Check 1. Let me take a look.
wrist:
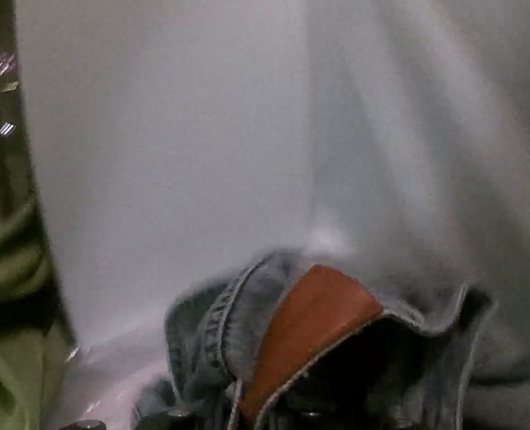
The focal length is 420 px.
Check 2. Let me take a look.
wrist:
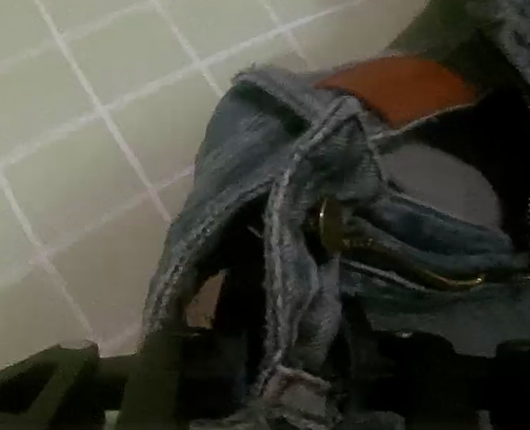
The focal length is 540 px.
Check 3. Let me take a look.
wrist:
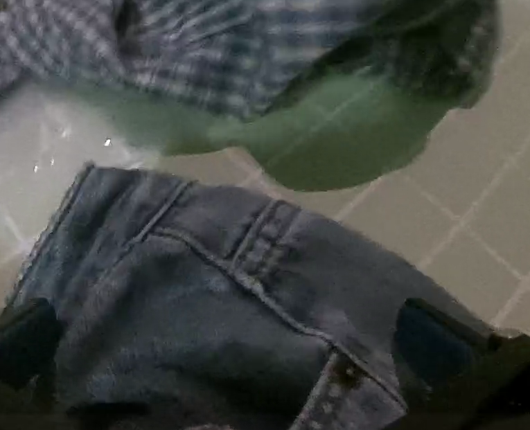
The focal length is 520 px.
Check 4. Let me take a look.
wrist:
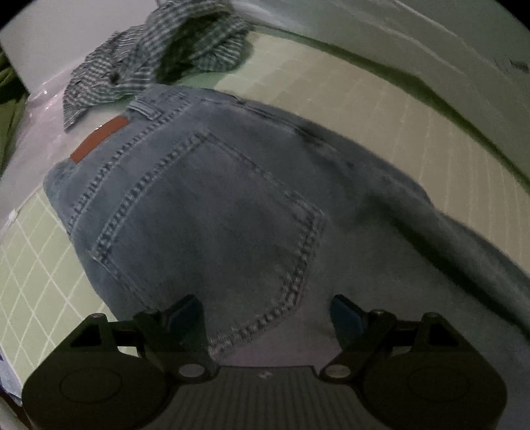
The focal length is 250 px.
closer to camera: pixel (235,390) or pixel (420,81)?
pixel (235,390)
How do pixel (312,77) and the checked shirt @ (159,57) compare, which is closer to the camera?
checked shirt @ (159,57)
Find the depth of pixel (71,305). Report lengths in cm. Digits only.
16.8
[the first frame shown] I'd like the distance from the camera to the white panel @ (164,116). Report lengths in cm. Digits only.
41.8
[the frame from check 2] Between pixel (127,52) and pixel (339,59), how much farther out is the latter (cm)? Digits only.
3.7
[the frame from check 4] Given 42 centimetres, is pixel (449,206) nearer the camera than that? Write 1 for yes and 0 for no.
1
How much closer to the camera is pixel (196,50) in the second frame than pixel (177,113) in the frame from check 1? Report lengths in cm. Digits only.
20.3
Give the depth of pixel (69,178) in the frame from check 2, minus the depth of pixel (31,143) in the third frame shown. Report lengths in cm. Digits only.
-3.8
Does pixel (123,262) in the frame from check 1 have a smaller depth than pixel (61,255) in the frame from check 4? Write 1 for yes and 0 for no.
0
